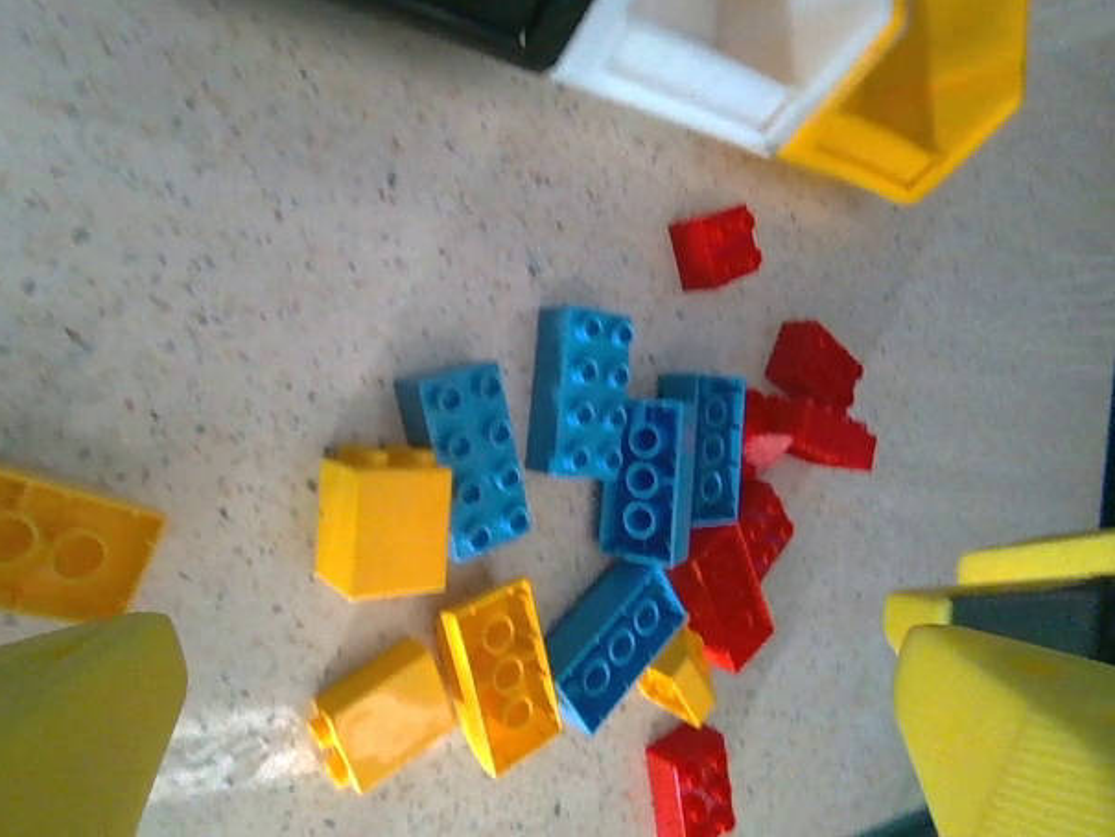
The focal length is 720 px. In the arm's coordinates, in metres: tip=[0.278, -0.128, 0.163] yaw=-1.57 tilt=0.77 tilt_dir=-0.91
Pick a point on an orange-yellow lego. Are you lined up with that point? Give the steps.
Orange-yellow lego: pixel (35, 546)
Going straight down, the gripper lands at: (232, 493)
Error right in the image ≈ -0.050 m
Error up in the image ≈ -0.005 m
Image right, in the arm's axes = (cos(yaw), sin(yaw)) = (cos(-1.57), sin(-1.57)) = (0.001, -1.000)
Image up, in the arm's axes = (-sin(yaw), cos(yaw)) = (1.000, 0.001)
Move = error right × image right + error up × image up = -0.050 × (0.001, -1.000) + (-0.005) × (1.000, 0.001) = (-0.005, 0.050) m
Goal = tip + move = (0.278, -0.128) + (-0.005, 0.050) = (0.273, -0.078) m
Distance to move = √((-0.005)² + 0.050²) = 0.050 m
Lined up (within 0.02 m)? 0.050 ≥ 0.02, so no
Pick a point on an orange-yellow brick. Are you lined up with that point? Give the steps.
Orange-yellow brick: pixel (387, 712)
Going straight down, the gripper lands at: (232, 493)
Error right in the image ≈ 0.044 m
Error up in the image ≈ -0.074 m
Image right, in the arm's axes = (cos(yaw), sin(yaw)) = (cos(-1.57), sin(-1.57)) = (0.001, -1.000)
Image up, in the arm's axes = (-sin(yaw), cos(yaw)) = (1.000, 0.001)
Move = error right × image right + error up × image up = 0.044 × (0.001, -1.000) + (-0.074) × (1.000, 0.001) = (-0.074, -0.044) m
Goal = tip + move = (0.278, -0.128) + (-0.074, -0.044) = (0.204, -0.172) m
Distance to move = √((-0.074)² + (-0.044)²) = 0.086 m
Lined up (within 0.02 m)? 0.086 ≥ 0.02, so no
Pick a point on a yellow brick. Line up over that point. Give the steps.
Yellow brick: pixel (491, 635)
Going straight down, the gripper lands at: (232, 493)
Error right in the image ≈ 0.081 m
Error up in the image ≈ -0.054 m
Image right, in the arm's axes = (cos(yaw), sin(yaw)) = (cos(-1.57), sin(-1.57)) = (0.001, -1.000)
Image up, in the arm's axes = (-sin(yaw), cos(yaw)) = (1.000, 0.001)
Move = error right × image right + error up × image up = 0.081 × (0.001, -1.000) + (-0.054) × (1.000, 0.001) = (-0.054, -0.081) m
Goal = tip + move = (0.278, -0.128) + (-0.054, -0.081) = (0.224, -0.209) m
Distance to move = √((-0.054)² + (-0.081)²) = 0.097 m
Lined up before moving (within 0.02 m)? 0.097 ≥ 0.02, so no
